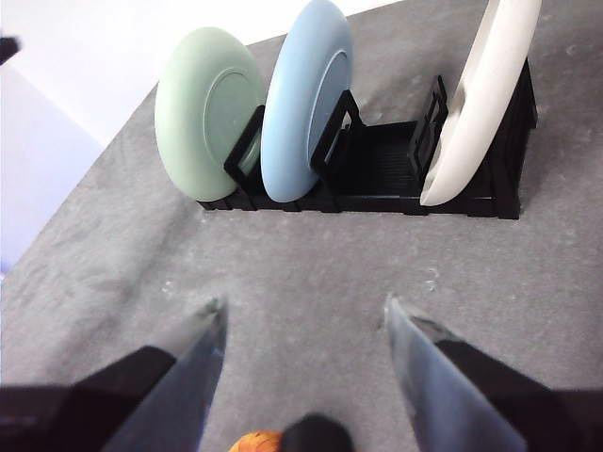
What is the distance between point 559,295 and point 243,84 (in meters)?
0.385

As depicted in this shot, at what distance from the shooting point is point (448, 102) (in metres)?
0.478

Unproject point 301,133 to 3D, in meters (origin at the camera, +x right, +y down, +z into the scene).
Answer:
(-0.006, -0.079, 0.367)

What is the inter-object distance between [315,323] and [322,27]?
260 mm

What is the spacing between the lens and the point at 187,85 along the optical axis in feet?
1.392

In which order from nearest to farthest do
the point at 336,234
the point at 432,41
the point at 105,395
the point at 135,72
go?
the point at 105,395
the point at 336,234
the point at 432,41
the point at 135,72

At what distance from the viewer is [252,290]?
45.9 cm

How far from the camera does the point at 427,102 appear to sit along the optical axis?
0.390 m

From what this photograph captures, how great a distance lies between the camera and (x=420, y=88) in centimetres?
51.9

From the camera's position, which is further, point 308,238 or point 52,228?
point 52,228

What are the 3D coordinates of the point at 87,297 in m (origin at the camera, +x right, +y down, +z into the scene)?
(-0.316, 0.103, 0.608)

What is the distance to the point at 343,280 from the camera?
0.408 m

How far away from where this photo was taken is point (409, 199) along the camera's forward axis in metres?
0.397

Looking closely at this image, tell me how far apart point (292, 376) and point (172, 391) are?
0.996 feet

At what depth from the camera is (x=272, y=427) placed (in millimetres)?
356

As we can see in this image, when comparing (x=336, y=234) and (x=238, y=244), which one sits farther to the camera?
(x=238, y=244)

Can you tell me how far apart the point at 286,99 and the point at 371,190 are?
0.150 m

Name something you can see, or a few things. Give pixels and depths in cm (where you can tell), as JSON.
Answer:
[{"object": "apple", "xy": [254, 441]}, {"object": "plate rack", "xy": [377, 170], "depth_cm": 46.3}]
